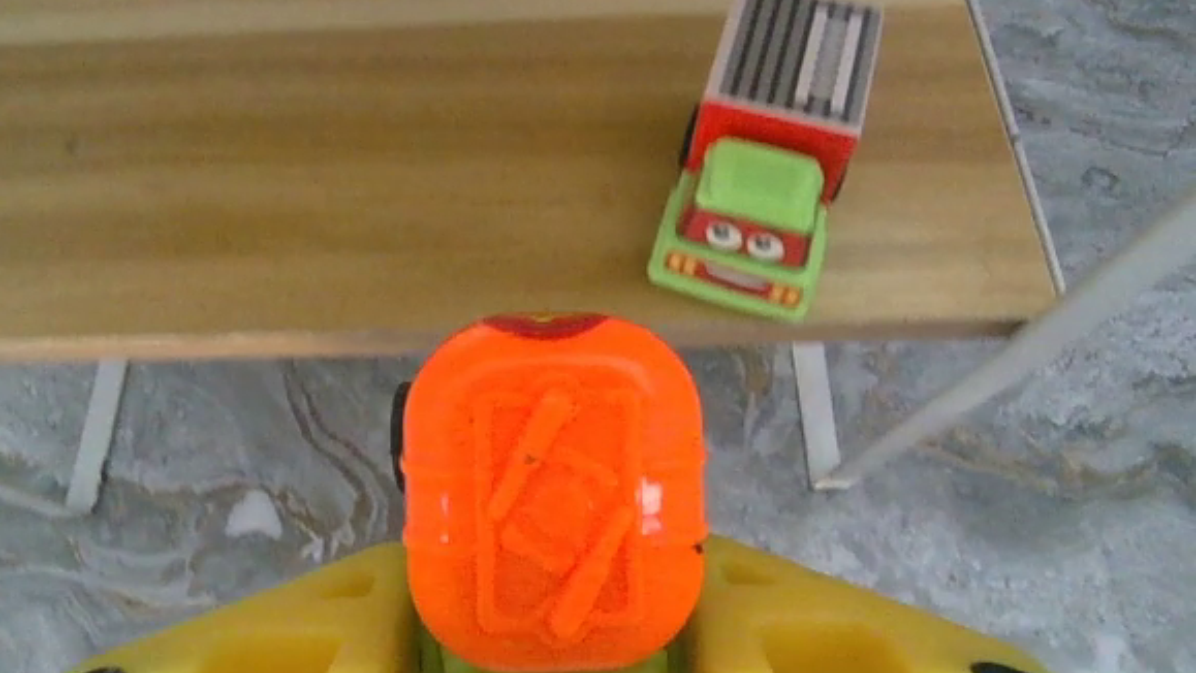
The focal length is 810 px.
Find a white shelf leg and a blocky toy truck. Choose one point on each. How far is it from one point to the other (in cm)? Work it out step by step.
White shelf leg: pixel (1166, 244), depth ≈ 12.3 cm
Blocky toy truck: pixel (779, 114), depth ≈ 13.1 cm
Offset in the image plane ≈ 6.1 cm
Depth offset = 13.1 − 12.3 = 0.8 cm
Distance = √(offset in the image plane² + depth offset²) = √(6.1² + 0.8²) = 6.2 cm
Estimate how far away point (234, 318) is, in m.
0.159
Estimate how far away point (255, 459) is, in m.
0.312
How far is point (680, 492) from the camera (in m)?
0.069
